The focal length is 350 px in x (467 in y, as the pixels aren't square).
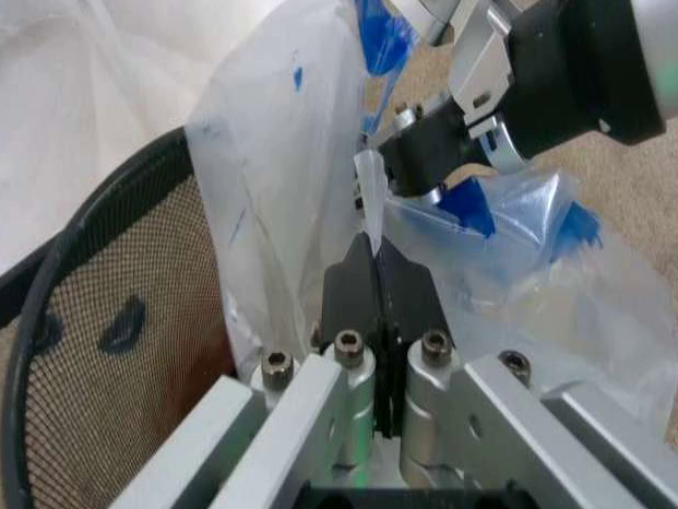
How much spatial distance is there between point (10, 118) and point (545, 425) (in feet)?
1.564

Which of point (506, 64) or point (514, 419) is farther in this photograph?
point (506, 64)

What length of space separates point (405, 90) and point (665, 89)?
0.538 m

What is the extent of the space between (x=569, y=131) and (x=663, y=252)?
0.526 metres

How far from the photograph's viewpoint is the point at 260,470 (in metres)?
0.059

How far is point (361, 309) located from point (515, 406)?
4.5cm

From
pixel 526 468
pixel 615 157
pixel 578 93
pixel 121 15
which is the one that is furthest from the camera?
pixel 615 157

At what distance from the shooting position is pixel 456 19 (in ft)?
0.545

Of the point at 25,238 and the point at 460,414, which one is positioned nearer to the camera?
the point at 460,414

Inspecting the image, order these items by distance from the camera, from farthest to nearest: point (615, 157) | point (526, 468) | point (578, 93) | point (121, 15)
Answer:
point (615, 157), point (121, 15), point (578, 93), point (526, 468)

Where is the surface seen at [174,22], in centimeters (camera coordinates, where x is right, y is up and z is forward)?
(-19.6, 20.7, 41.7)

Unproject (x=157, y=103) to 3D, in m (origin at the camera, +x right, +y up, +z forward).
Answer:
(-0.233, 0.145, 0.451)

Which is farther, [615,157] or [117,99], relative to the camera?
[615,157]

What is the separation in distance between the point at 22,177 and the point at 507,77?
474 mm

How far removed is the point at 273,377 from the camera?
0.283 ft

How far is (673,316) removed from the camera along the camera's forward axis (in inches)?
18.20

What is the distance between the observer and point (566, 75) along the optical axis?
0.138 m

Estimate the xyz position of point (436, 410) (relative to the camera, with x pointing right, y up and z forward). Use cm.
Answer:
(2.4, -2.9, 8.6)

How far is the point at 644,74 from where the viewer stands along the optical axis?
0.396 ft

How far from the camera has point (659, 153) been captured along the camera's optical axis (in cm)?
58.8

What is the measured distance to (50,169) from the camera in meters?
0.395

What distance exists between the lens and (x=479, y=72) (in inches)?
6.21

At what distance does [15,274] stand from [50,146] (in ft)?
0.441
